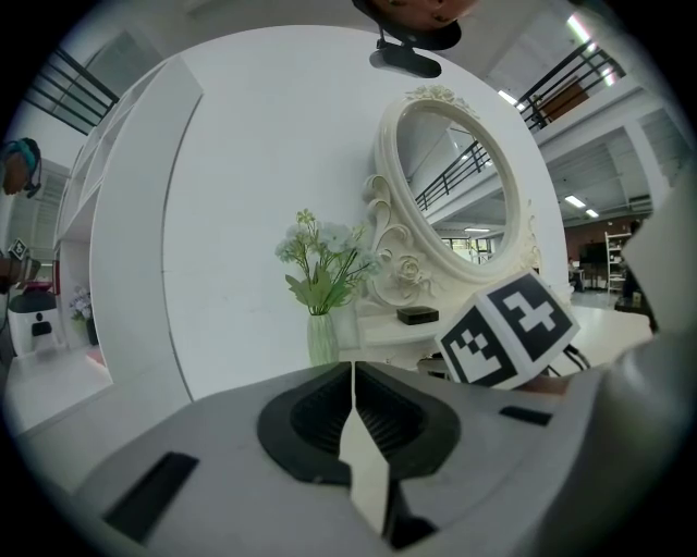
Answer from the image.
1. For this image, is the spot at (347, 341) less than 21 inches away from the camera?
Yes.
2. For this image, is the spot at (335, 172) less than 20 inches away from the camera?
Yes.
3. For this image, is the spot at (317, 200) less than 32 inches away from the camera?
Yes.
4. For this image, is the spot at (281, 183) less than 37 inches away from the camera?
Yes.
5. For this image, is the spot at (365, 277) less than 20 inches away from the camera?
Yes.
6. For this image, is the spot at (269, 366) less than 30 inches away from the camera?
Yes.
